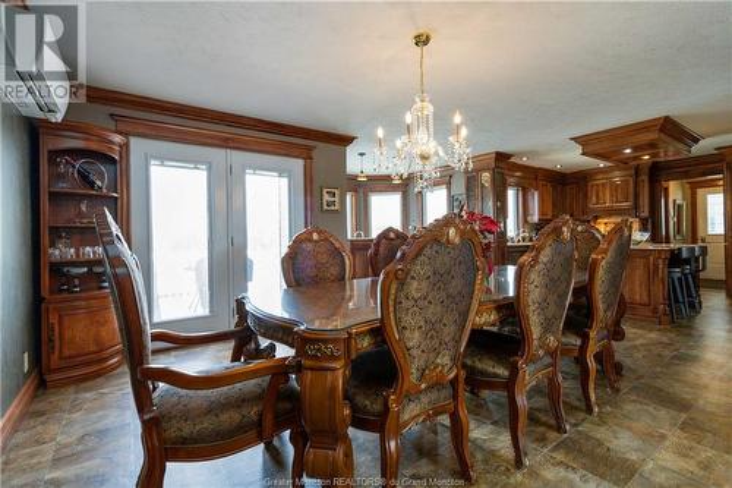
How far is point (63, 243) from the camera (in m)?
2.986
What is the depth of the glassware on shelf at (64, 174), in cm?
295.9
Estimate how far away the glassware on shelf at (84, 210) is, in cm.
310.5
